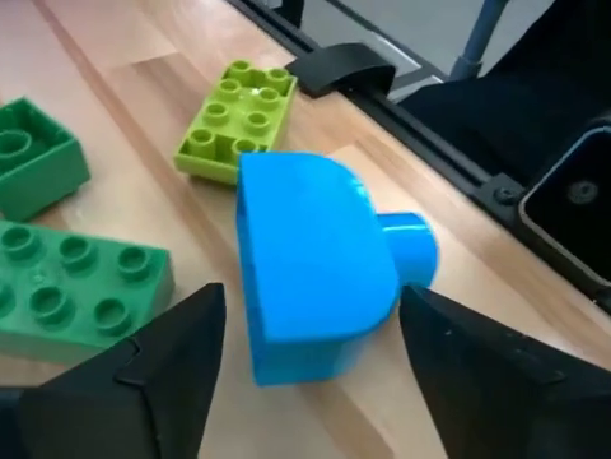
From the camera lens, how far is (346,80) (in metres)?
0.21

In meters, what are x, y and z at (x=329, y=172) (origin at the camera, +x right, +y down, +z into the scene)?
(0.007, -0.017, 0.123)

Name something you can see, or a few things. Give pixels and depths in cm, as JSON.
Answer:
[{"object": "lime brick", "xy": [237, 115], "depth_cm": 16.0}, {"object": "blue rounded brick", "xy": [316, 268], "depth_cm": 10.3}]

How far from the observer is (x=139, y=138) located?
0.17 meters

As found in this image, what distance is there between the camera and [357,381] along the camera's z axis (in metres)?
0.12

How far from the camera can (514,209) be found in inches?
6.46

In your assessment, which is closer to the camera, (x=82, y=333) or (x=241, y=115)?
(x=82, y=333)

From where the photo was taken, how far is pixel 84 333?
0.10 m

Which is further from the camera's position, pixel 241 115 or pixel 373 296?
pixel 241 115

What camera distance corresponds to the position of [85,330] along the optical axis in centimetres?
9.8

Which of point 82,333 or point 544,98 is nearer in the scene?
point 82,333

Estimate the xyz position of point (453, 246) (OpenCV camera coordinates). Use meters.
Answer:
(0.057, 0.007, 0.162)

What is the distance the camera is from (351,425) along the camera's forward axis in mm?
115

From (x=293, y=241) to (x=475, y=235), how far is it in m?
0.09

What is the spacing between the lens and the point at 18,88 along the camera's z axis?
17.8cm

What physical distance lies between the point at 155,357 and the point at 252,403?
0.06 metres

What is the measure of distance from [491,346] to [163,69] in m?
0.20

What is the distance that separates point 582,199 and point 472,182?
0.05 m
